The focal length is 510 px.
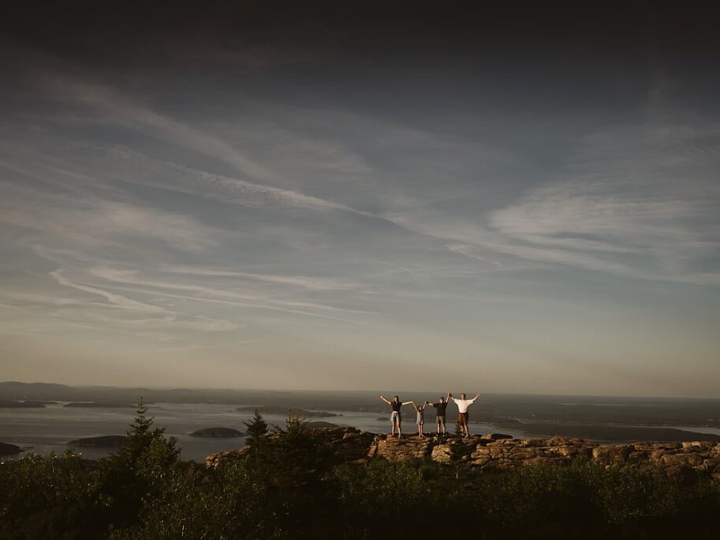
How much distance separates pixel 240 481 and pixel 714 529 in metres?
35.1

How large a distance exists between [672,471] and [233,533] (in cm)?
3479

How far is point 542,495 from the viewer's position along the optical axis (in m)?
37.7

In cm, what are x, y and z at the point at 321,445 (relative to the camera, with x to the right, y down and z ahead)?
(-300, 1366, 3894)

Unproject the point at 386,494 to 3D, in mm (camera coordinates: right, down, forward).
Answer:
(1908, 16178, 36182)

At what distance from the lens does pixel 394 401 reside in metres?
40.2

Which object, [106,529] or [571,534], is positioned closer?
[106,529]

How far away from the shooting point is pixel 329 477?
1421 inches

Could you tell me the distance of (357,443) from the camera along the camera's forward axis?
157 ft

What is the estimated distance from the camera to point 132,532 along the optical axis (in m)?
28.1

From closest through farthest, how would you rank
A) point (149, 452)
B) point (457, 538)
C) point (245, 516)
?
1. point (245, 516)
2. point (457, 538)
3. point (149, 452)

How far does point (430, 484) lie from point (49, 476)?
26.1 metres

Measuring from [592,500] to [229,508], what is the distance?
27292 mm

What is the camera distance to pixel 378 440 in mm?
47524

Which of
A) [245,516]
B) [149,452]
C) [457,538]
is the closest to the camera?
[245,516]

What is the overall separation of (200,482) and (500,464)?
24441 mm

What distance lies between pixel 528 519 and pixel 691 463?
54.9 feet

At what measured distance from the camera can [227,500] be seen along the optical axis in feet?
94.6

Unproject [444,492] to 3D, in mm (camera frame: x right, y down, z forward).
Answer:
(6275, 16703, 37678)

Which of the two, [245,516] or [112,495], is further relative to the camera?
[112,495]

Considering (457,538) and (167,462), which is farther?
(167,462)

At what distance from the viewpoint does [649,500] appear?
3785 centimetres

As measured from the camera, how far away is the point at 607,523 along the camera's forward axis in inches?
1494
